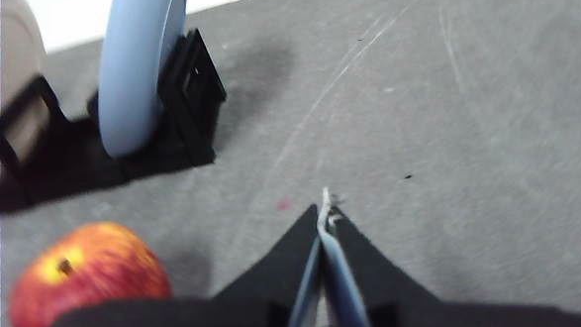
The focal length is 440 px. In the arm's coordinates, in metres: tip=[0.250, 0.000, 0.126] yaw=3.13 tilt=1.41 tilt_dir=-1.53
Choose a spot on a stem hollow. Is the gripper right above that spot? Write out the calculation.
Stem hollow: pixel (65, 267)
Spot straight below the gripper: below the image
Gap right in the image: about -0.149 m
Gap up in the image: about 0.057 m
Image right, in the arm's axes = (cos(yaw), sin(yaw)) = (cos(3.13), sin(3.13)) = (-1.000, 0.012)
Image up, in the arm's axes = (-sin(yaw), cos(yaw)) = (-0.012, -1.000)
Move = gap right * image right + gap up * image up = -0.149 * (-1.000, 0.012) + 0.057 * (-0.012, -1.000) = (0.148, -0.059) m
Target = tip + move = (0.250, 0.000) + (0.148, -0.059) = (0.398, -0.059) m
Distance to move = sqrt(0.148^2 + (-0.059)^2) = 0.159 m
Lined up (within 0.02 m)? 0.159 >= 0.02, so no
